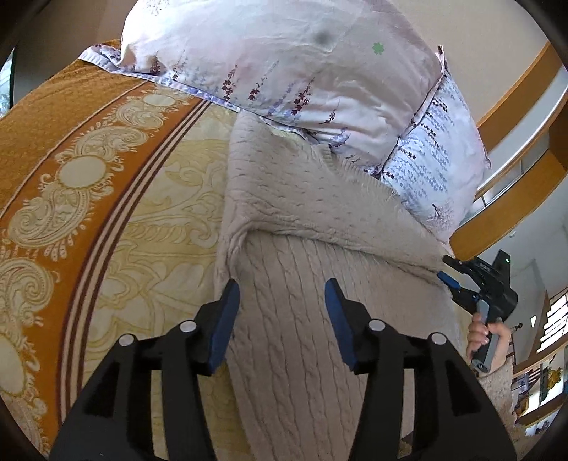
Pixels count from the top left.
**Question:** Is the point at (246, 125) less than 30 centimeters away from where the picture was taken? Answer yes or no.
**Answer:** Yes

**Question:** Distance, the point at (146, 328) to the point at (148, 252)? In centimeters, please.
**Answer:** 4.7 centimeters

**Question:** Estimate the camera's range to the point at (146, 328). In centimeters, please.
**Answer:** 9.4 centimeters

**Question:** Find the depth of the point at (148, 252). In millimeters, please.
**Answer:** 118 millimeters

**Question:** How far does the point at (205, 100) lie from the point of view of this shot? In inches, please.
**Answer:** 10.2 inches

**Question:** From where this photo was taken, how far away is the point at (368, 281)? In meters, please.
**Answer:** 0.220 meters

